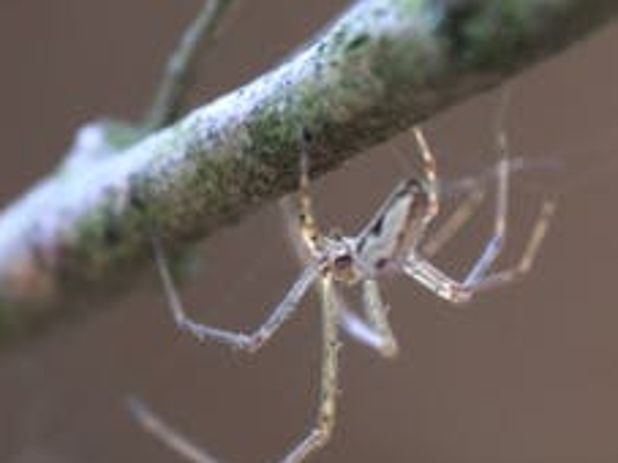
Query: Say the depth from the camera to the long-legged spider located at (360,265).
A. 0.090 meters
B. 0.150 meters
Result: A.
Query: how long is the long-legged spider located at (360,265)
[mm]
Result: 18 millimeters.
